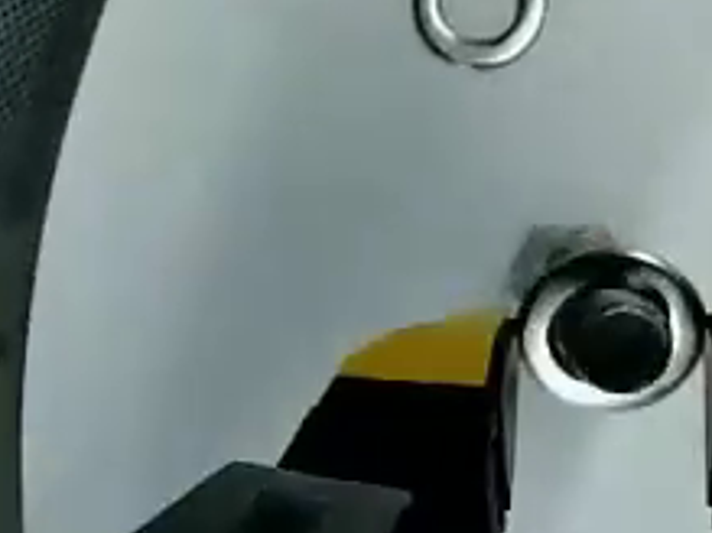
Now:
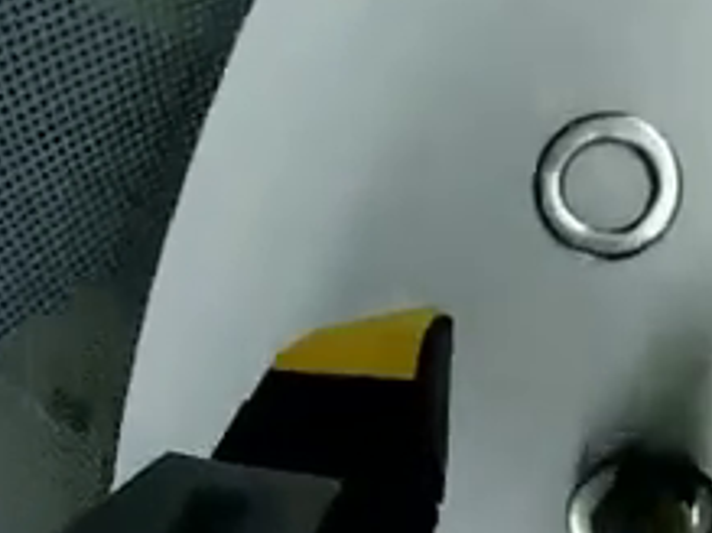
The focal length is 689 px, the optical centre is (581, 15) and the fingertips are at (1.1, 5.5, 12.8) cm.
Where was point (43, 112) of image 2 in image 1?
out of view
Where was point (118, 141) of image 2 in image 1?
[19, 40]
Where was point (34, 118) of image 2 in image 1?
out of view
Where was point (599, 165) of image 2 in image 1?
out of view
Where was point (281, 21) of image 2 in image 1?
out of view
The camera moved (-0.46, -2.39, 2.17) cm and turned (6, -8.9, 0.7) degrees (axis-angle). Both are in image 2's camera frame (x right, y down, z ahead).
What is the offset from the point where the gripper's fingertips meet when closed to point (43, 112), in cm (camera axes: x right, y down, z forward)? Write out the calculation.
In image 1: out of view, so can't triangulate
Depth by eye ≈ 14.7 cm
Right of the camera ≈ -15.0 cm
Down from the camera ≈ 2.7 cm
From the fingertips = (right, down, depth) - fingertips = (-15.0, 2.7, 14.7) - (1.1, 5.5, 12.8) = (-16.1, -2.8, 1.9) cm
Would closing now pinch that exact spot? no
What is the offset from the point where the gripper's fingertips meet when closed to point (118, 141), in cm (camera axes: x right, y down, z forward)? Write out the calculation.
In image 1: (19, 40)
Lens distortion: too large to triangulate
Depth by eye ≈ 17.1 cm
Right of the camera ≈ -14.0 cm
Down from the camera ≈ 3.8 cm
From the fingertips = (right, down, depth) - fingertips = (-14.0, 3.8, 17.1) - (1.1, 5.5, 12.8) = (-15.1, -1.7, 4.3) cm
Would closing now pinch that exact spot? no
